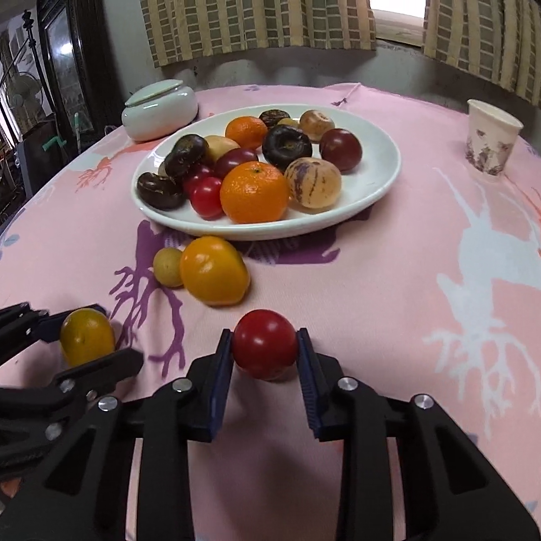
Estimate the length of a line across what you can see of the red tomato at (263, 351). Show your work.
Real size ≈ 3.2 cm
Edges: (258, 379), (272, 310)
Apparent size = sqrt((272 - 258)^2 + (379 - 310)^2) = 70 px
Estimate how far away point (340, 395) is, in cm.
7.3
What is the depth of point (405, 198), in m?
0.193
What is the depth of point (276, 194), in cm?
15.6
